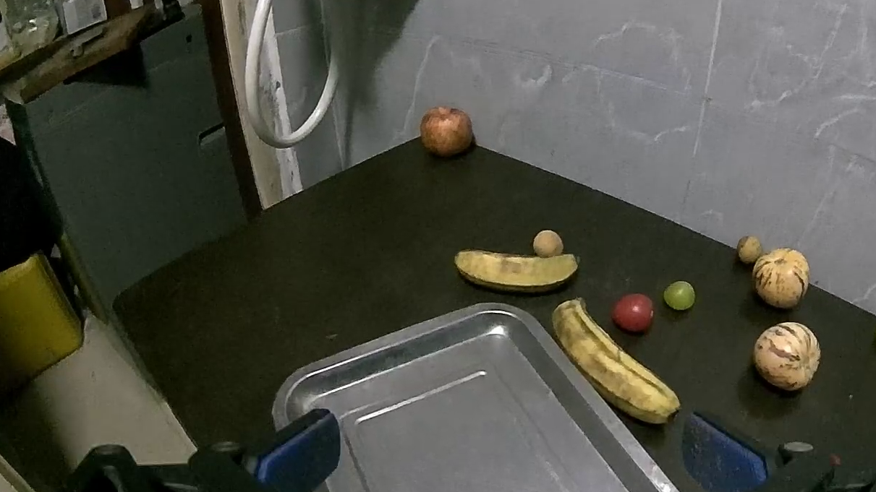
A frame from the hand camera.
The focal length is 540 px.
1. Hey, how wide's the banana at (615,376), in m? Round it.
0.03 metres
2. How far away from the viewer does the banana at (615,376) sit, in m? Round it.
0.35 metres
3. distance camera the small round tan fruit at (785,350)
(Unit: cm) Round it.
35 centimetres
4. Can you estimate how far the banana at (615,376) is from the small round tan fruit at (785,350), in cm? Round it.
13 centimetres
